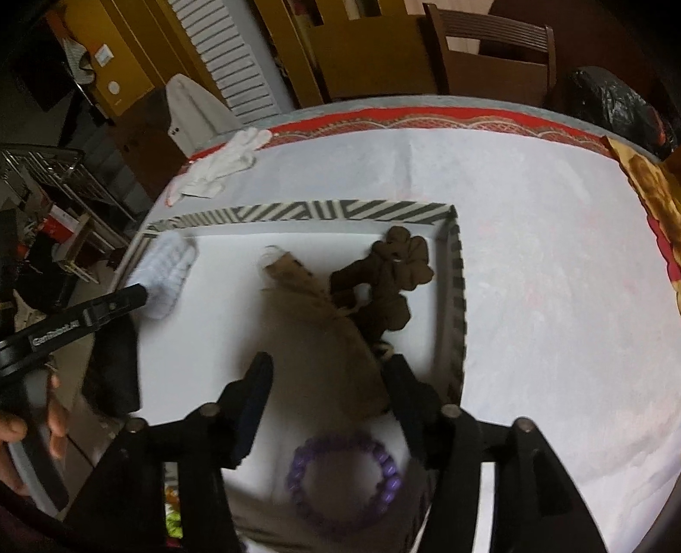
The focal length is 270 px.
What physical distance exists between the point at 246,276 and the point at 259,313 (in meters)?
0.04

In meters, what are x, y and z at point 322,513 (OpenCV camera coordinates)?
(-0.009, 0.140, 0.110)

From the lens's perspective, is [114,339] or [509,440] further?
[114,339]

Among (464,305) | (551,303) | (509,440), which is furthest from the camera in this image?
(551,303)

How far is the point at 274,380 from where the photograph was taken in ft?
0.54

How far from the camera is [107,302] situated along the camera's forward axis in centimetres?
12.9

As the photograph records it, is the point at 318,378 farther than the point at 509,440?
Yes

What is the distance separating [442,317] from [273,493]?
0.16 meters

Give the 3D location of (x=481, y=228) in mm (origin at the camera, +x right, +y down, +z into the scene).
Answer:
(115, -40, 190)

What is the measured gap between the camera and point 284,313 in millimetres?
188

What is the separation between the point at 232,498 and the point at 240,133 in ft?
1.56

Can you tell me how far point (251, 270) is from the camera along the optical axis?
21.7 centimetres

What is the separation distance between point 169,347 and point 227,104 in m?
0.97

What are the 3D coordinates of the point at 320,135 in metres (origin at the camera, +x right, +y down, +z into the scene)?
(-0.025, -0.192, 0.320)

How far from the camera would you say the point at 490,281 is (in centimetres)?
16.7

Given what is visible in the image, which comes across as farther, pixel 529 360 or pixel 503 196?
pixel 503 196

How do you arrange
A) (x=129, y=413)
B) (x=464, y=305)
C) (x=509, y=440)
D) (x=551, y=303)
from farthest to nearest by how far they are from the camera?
(x=129, y=413) > (x=551, y=303) > (x=464, y=305) > (x=509, y=440)

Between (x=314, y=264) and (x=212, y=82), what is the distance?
969mm

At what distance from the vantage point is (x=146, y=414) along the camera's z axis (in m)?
0.17

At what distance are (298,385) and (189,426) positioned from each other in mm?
105

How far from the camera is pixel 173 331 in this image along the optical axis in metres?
0.21

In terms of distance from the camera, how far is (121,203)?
156.6 cm

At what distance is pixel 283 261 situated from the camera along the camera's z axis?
16.6 cm
